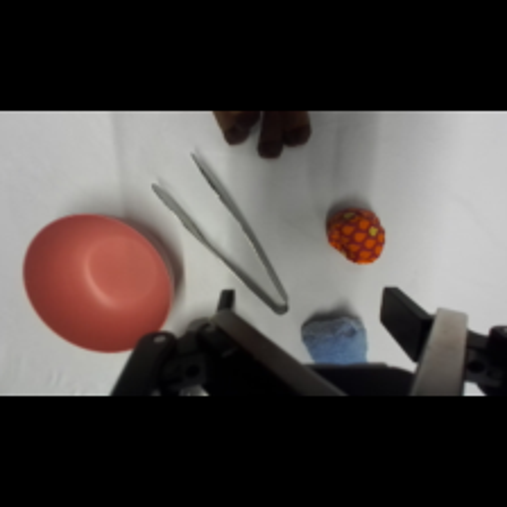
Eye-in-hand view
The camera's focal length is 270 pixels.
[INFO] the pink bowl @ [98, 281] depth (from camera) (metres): 0.377
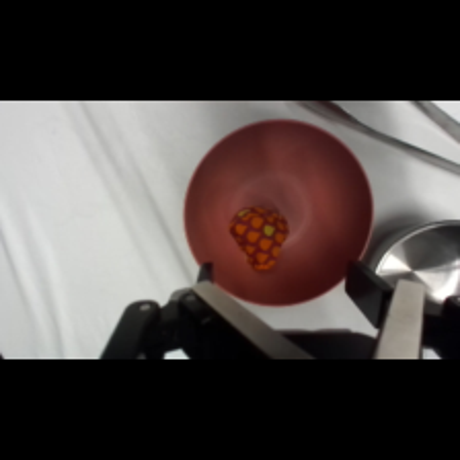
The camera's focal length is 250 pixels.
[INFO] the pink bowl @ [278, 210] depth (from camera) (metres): 0.285
